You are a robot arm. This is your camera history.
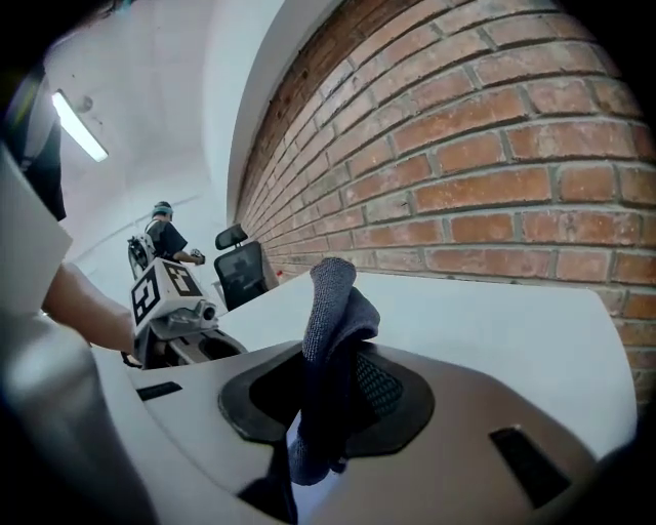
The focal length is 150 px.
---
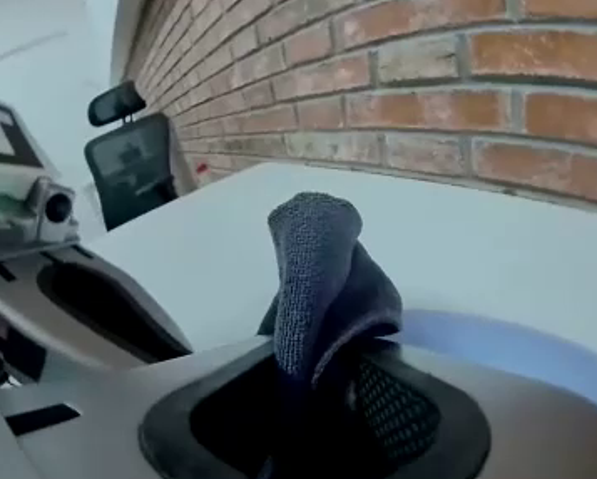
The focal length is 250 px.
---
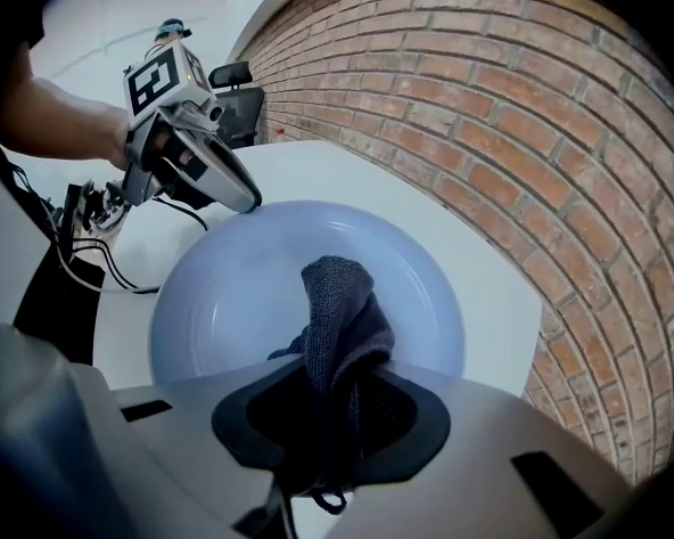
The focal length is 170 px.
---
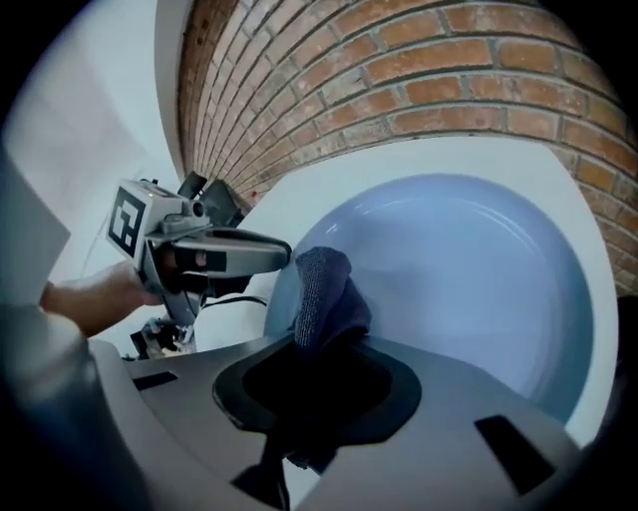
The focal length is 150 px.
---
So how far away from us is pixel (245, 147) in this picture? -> Approx. 56.4 centimeters
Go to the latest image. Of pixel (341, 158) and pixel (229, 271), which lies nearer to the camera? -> Pixel (229, 271)
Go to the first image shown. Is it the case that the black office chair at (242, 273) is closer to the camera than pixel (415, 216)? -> No
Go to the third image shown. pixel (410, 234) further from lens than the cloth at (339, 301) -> Yes
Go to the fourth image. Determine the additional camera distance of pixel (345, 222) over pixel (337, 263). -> Approx. 6.3 centimeters
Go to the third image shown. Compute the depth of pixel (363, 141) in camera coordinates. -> Approx. 43.3 centimeters
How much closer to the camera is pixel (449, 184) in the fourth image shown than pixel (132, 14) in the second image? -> 59.9 centimeters
